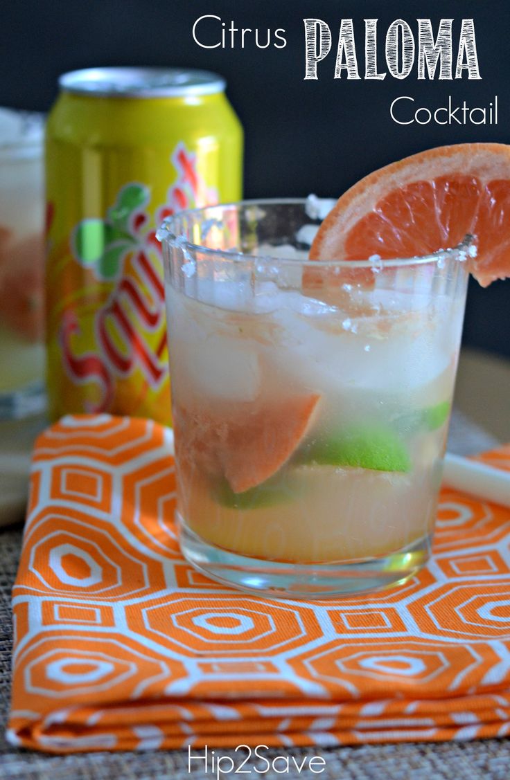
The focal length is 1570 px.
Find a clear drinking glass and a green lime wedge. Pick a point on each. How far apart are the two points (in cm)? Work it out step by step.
Clear drinking glass: at (305, 403), depth ~ 40.5 cm
Green lime wedge: at (361, 449), depth ~ 40.8 cm
Offset across the image ~ 1.9 cm
Depth offset = 40.8 - 40.5 = 0.3 cm
Distance = sqrt(offset across the image**2 + depth offset**2) = sqrt(1.9**2 + 0.3**2) = 1.9 cm
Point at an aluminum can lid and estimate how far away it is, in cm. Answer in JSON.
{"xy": [141, 83], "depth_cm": 54.4}
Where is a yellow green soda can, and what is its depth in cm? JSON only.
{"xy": [118, 221], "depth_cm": 52.8}
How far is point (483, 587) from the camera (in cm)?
42.3
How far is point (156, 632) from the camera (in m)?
0.389
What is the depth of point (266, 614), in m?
0.403
